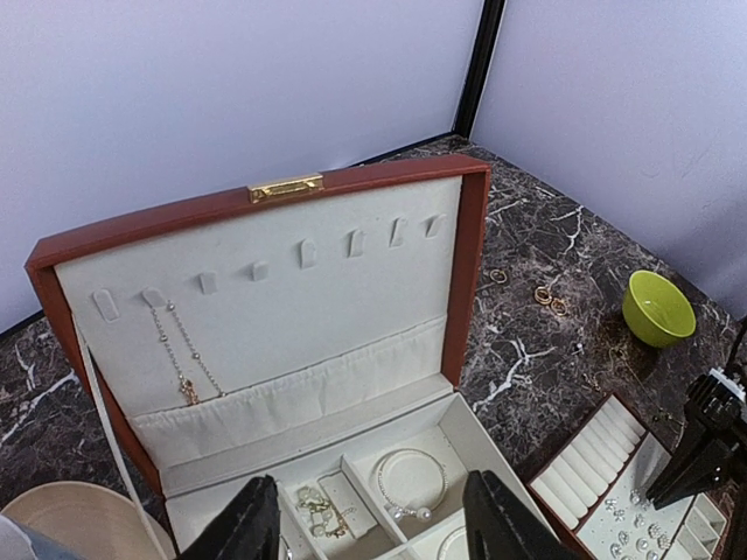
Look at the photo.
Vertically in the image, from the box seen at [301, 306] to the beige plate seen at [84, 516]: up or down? down
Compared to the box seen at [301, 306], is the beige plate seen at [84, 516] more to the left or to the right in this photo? left
